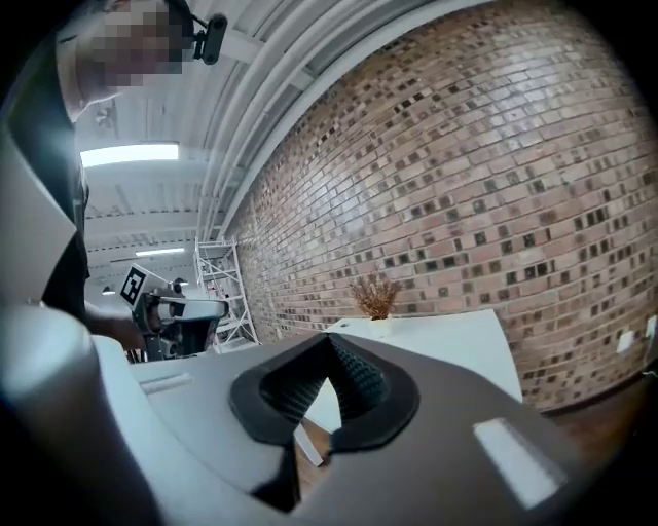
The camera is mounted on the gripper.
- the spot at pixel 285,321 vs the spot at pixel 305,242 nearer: the spot at pixel 305,242
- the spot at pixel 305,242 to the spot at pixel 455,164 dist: 994 mm
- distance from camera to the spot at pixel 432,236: 588 mm
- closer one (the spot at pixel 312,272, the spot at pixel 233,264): the spot at pixel 312,272
